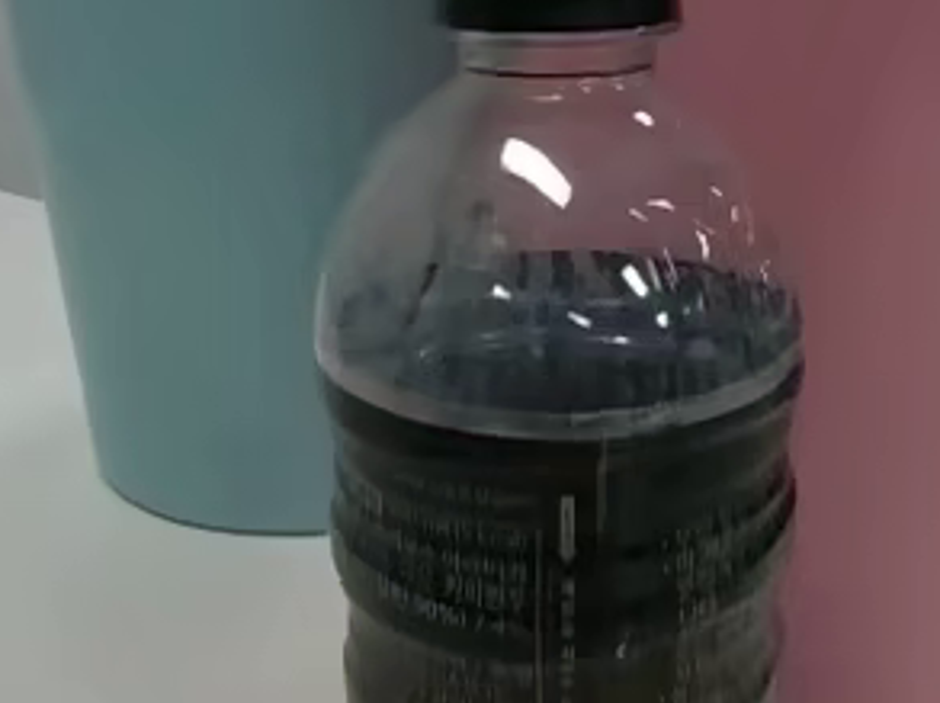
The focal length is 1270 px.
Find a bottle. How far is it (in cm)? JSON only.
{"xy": [563, 380], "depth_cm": 14.9}
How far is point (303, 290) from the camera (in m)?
0.328
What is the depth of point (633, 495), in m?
0.153
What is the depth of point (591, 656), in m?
0.161
